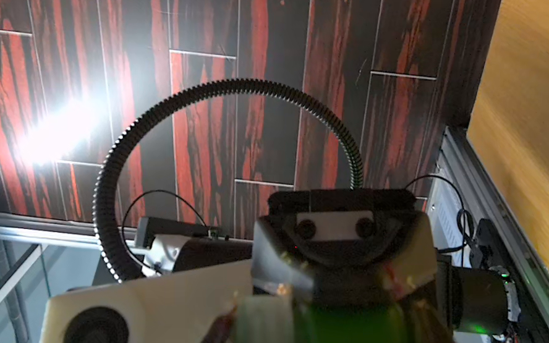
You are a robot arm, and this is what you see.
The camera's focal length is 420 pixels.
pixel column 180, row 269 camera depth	9.3 in
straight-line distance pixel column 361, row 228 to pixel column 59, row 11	28.0 in
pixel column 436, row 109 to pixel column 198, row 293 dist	24.4 in
